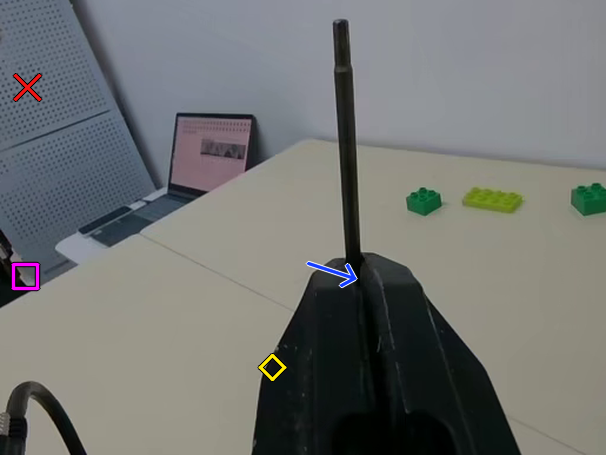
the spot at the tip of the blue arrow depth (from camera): 87 mm
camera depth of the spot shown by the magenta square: 1359 mm
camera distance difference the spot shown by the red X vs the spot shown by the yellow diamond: 1195 mm
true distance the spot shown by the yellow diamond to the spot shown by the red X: 1465 mm
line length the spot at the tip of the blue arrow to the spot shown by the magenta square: 1522 mm
